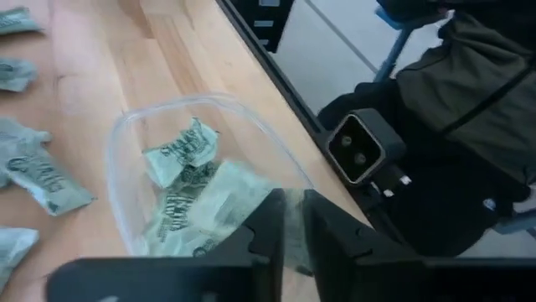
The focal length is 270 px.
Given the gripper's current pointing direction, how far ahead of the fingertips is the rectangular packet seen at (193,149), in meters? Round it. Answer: Roughly 0.06 meters.
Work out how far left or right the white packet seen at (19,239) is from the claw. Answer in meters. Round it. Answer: 0.14 meters left.
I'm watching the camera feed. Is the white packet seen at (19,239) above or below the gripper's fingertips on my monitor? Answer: Below.
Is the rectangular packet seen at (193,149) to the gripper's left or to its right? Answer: Left.
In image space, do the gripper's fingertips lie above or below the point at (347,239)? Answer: Above.
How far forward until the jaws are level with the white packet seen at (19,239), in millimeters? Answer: Roughly 16 millimeters.
